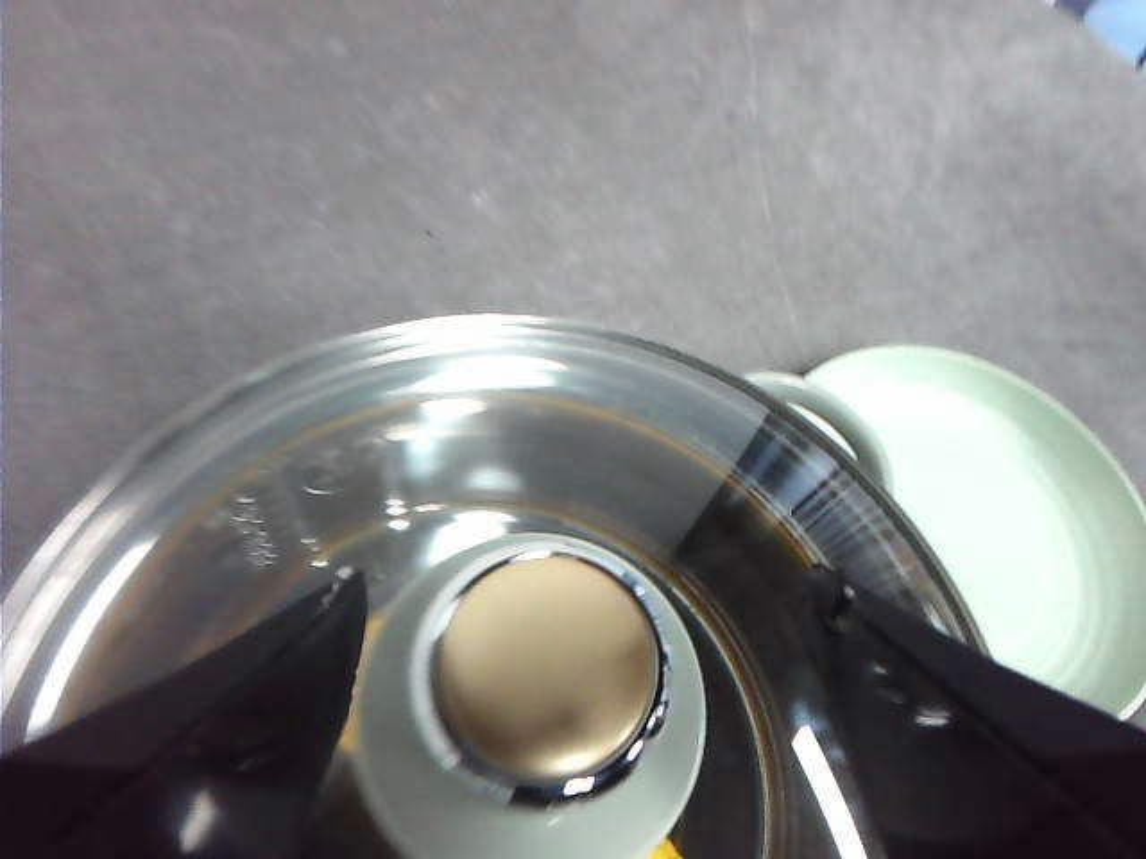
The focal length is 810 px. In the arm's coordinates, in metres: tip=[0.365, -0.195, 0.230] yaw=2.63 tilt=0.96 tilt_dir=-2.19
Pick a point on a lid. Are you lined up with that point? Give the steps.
Lid: at (575, 500)
Where the gripper would land if it went straight down: (570, 637)
Gap right in the picture: about 0.013 m
Gap up in the picture: about 0.082 m
Picture right, in the arm's axes = (cos(yaw), sin(yaw)) = (cos(2.63), sin(2.63)) = (-0.872, 0.490)
Picture up, in the arm's axes = (-sin(yaw), cos(yaw)) = (-0.490, -0.872)
Move = gap right * picture right + gap up * picture up = 0.013 * (-0.872, 0.490) + 0.082 * (-0.490, -0.872) = (-0.052, -0.065) m
New position = tip + move = (0.365, -0.195) + (-0.052, -0.065) = (0.313, -0.260) m
Length of the move = sqrt((-0.052)^2 + (-0.065)^2) = 0.083 m
Lined up (within 0.02 m)? 0.083 >= 0.02, so no
